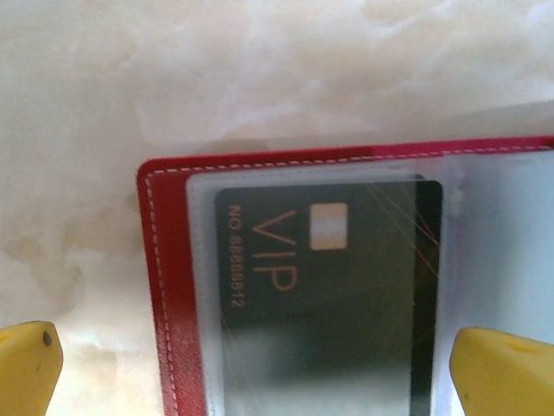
depth of point x=233, y=55
(in cm) Leave out the unit. Answer: 10
How distant is point x=260, y=272 from point x=519, y=187, in cm? Leave out the unit. Answer: 7
From the camera, how far is the red wallet located at x=164, y=288, in cm? Leave out the unit. Answer: 10
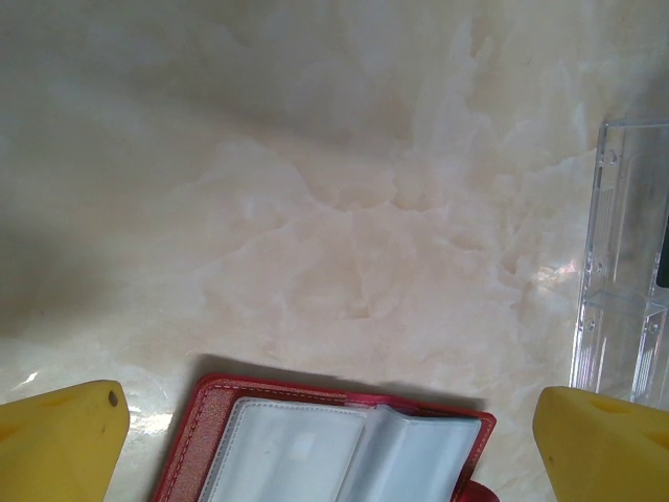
depth of the small red folding wallet located at x=199, y=417
(in cm) Leave out the unit. Answer: 13
How distant is the cream marble-patterned tabletop located at x=345, y=210 from the small red folding wallet located at x=199, y=417, in cm? Leave out the unit. Answer: 8
From the camera, how far is point x=107, y=95, in cm? Leave out the unit. Answer: 10
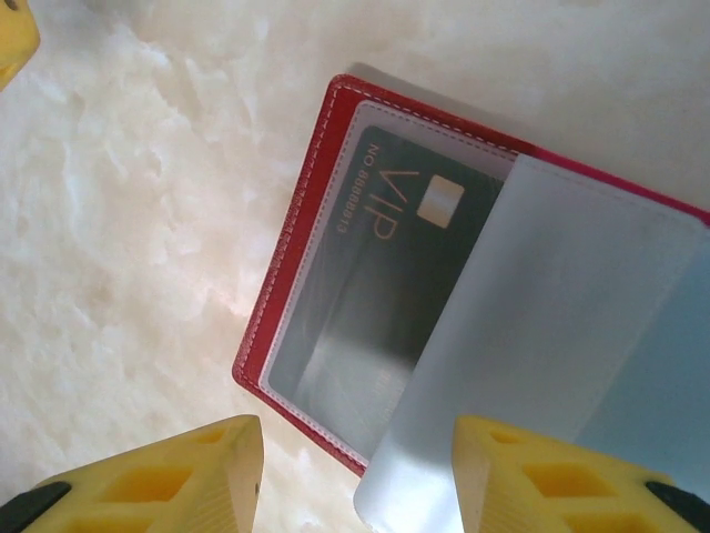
depth of the red leather card holder located at x=294, y=244
(in cm) Leave out the unit. Answer: 13
How distant is the red leather-like folding wallet located at x=297, y=222 from the dark plastic card located at x=377, y=278, in cm? Leave out the unit. Answer: 3
From the camera, how far is the red leather-like folding wallet located at x=297, y=222, in cm? Leave out the unit. Answer: 13
